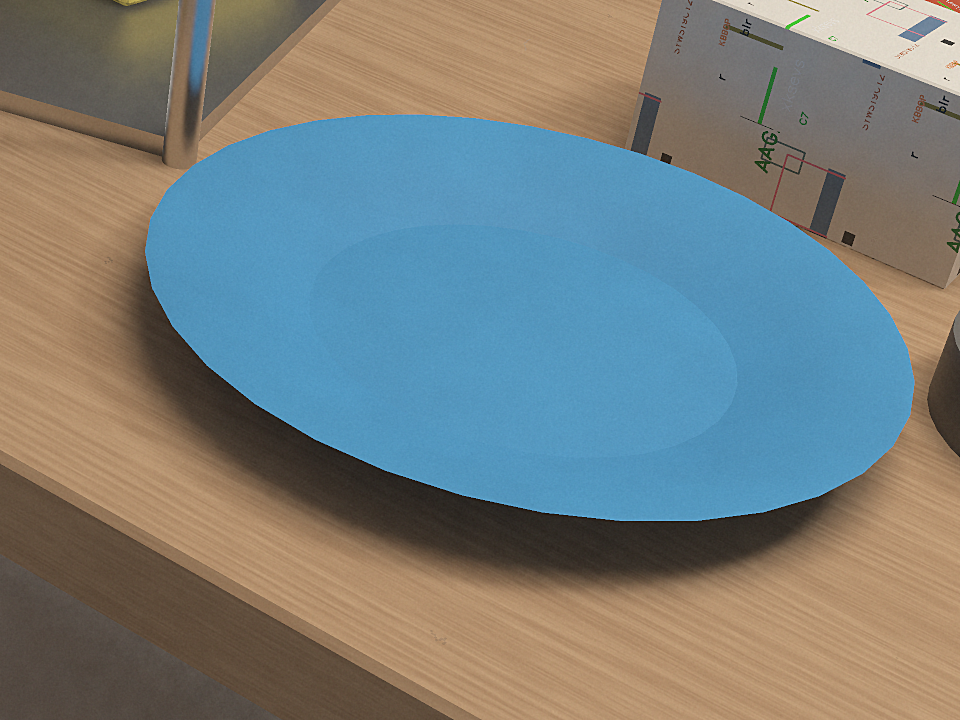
the plate at (529,317) distance to camera - 52.4 centimeters
the spot at (753,114) range from camera - 61.2 centimeters
3D distance between the spot at (22,33) and the plate at (529,317) - 21.6 centimeters
far object the spot at (948,2) vs the spot at (929,403) - the spot at (948,2)
the spot at (724,605) distance from viewpoint - 43.3 centimeters
the spot at (753,114) ↔ the spot at (724,605) distance - 23.0 centimeters
